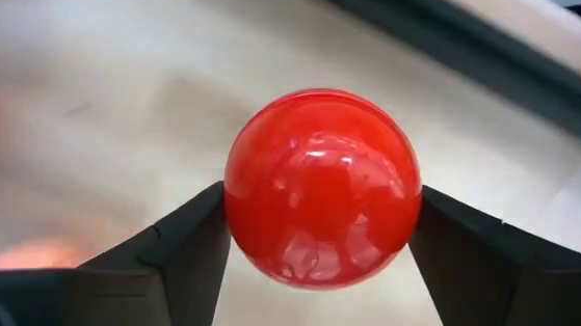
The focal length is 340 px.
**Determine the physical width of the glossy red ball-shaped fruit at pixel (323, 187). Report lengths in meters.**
0.052m

